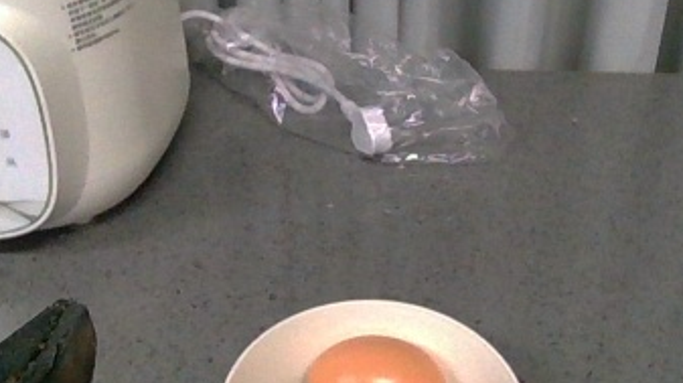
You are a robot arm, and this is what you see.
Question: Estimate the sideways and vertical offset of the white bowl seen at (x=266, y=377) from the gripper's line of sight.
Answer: Left: 4.0 cm, down: 18.2 cm.

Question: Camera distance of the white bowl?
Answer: ~33.6 cm.

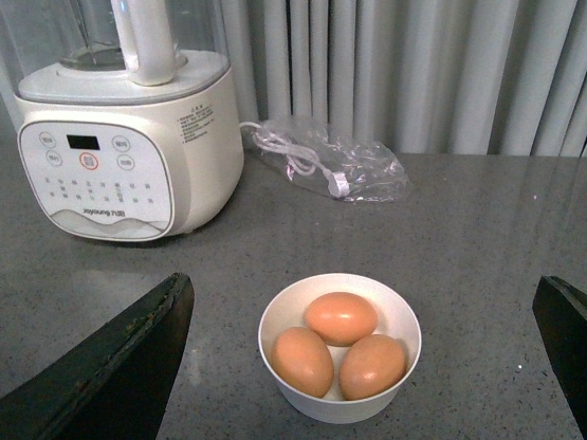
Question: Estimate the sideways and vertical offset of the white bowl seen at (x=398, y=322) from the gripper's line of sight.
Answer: Right: 5.1 cm, down: 18.3 cm.

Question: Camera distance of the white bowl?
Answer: ~33.0 cm.

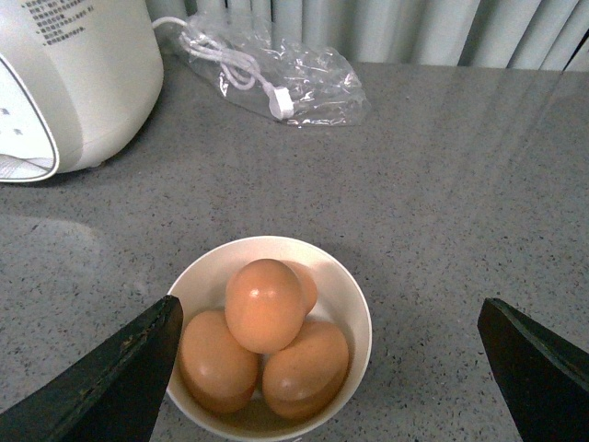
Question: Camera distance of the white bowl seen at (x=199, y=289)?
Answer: ~22.5 cm.

